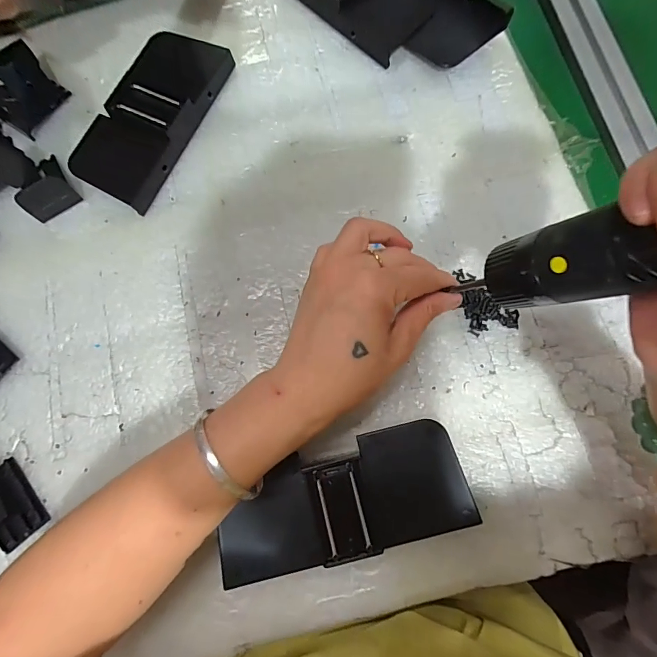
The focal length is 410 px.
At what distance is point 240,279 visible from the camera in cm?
32.4

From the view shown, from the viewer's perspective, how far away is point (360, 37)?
36.8 centimetres

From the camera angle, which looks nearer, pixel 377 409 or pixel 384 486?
pixel 384 486

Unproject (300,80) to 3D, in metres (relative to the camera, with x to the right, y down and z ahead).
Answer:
(-0.025, -0.225, 0.371)

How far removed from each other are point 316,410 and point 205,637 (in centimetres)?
18.8

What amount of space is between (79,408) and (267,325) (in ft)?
0.50

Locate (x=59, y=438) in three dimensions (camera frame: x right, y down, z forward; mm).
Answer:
(-200, 82, 303)

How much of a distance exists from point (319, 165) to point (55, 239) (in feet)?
0.75

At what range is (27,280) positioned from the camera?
33.3 centimetres

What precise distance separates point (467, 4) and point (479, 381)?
0.33 m

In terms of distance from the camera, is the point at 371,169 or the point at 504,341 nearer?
the point at 504,341

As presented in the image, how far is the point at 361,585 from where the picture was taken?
0.27 m

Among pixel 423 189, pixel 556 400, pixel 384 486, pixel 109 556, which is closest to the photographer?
pixel 109 556

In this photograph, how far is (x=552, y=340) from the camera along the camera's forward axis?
30.3 cm

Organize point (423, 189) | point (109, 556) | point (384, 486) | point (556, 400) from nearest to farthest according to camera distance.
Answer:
point (109, 556), point (384, 486), point (556, 400), point (423, 189)

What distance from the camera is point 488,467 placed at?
28.3 centimetres

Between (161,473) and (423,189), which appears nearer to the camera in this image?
(161,473)

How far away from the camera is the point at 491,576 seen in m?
0.27

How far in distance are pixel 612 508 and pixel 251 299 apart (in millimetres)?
293

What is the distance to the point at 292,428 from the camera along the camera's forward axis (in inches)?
8.29

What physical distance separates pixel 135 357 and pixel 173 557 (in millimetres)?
156

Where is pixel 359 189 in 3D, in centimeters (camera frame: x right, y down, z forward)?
(2.6, -11.7, 34.3)

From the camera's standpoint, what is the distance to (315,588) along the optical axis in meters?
0.27
